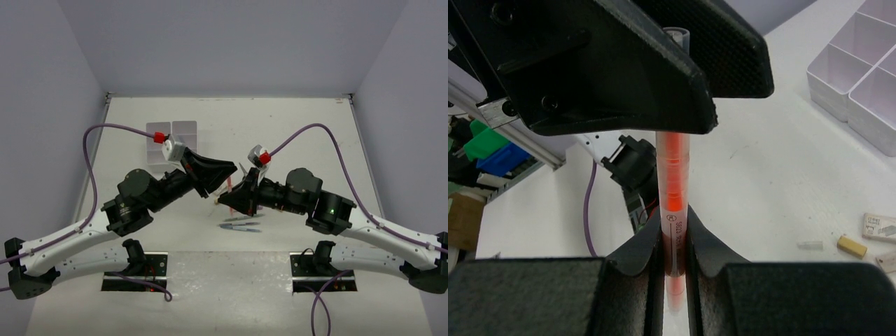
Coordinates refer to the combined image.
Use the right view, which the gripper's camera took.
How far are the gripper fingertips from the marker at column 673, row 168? The marker at column 673, row 168 is 70 mm away.
